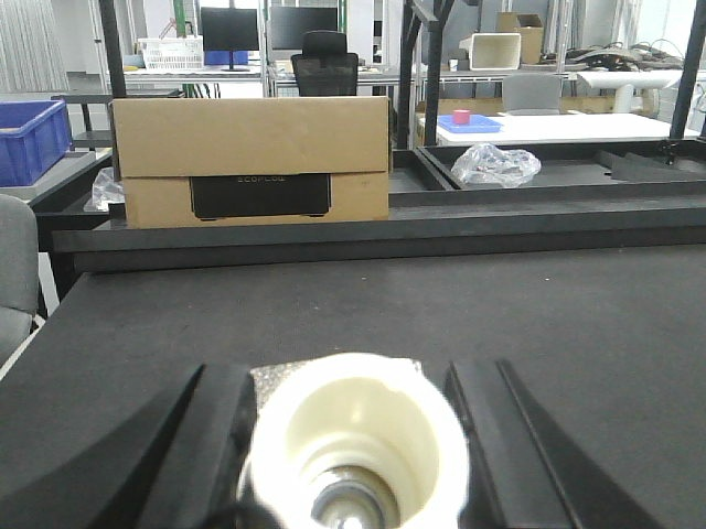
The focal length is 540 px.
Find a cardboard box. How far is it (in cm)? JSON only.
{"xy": [288, 160], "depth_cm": 93.9}
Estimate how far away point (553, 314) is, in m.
0.826
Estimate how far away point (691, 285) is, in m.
0.910
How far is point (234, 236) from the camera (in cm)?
94.4
